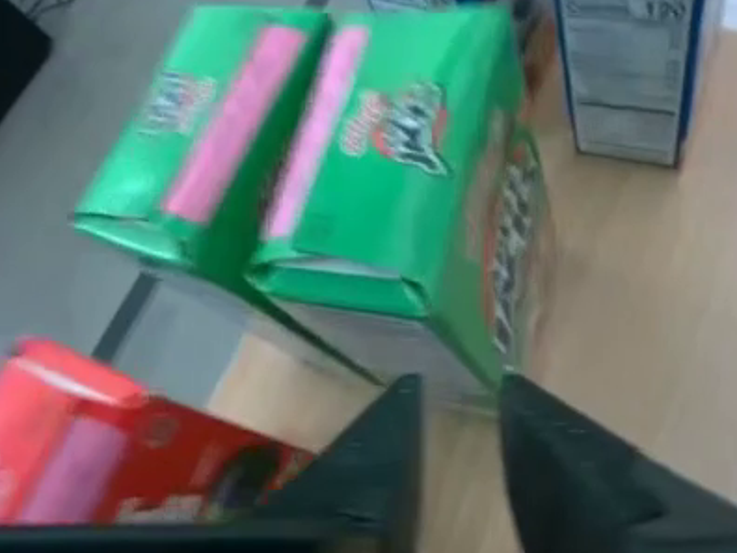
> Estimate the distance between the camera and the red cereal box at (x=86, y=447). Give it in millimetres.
around 119 millimetres
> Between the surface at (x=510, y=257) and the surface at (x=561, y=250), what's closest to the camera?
the surface at (x=510, y=257)
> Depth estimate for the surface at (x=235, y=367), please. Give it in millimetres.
around 263 millimetres
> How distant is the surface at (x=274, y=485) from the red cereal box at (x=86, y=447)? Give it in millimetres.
around 68 millimetres
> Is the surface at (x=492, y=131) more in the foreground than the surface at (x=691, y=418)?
yes
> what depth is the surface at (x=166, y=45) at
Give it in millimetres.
around 2060 millimetres
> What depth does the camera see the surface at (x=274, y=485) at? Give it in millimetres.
around 175 millimetres
